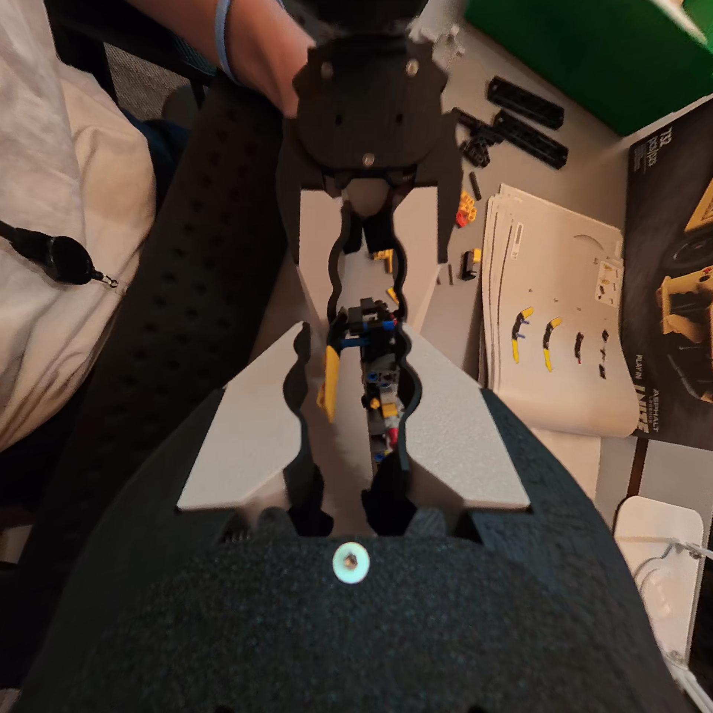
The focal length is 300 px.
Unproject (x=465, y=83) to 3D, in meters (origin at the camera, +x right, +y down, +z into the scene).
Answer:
(0.122, -0.307, 0.337)

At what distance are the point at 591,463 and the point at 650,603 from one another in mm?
200

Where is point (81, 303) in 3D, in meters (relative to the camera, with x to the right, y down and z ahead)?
(-0.217, -0.042, 0.236)

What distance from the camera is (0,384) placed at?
0.691ft

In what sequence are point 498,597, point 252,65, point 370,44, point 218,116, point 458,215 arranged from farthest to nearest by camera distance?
point 458,215 > point 218,116 > point 252,65 > point 370,44 > point 498,597

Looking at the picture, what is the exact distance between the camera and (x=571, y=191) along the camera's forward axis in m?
0.376

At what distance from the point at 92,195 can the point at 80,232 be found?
0.141ft

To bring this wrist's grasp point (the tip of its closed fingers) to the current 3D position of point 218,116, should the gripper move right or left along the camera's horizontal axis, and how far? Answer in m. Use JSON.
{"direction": "left", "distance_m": 0.114}

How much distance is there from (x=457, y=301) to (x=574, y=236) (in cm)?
19.0

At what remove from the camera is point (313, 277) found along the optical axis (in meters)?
0.177

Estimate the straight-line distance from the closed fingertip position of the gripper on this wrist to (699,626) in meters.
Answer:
2.170

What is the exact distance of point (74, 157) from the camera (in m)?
0.215

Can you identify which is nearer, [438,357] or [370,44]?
[438,357]

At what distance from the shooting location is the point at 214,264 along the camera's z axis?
0.245 m

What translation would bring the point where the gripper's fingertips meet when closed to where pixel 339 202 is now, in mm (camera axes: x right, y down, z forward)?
(-9, -76, 25)

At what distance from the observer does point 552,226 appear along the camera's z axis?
36.6cm

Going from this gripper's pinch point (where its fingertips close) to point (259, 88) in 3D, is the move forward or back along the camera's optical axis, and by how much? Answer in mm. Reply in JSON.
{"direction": "forward", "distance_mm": 89}

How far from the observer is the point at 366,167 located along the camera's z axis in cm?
15.5

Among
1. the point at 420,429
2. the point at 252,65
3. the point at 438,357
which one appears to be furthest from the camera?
the point at 252,65

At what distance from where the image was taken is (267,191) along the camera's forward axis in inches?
10.15

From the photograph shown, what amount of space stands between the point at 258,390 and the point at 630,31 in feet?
1.619

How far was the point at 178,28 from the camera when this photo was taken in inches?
9.19

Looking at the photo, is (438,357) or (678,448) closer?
(438,357)

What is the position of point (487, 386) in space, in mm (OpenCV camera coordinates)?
(140, 32, 321)

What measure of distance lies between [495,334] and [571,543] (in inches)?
11.59

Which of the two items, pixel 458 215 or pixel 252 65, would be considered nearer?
pixel 252 65

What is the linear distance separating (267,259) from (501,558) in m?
0.259
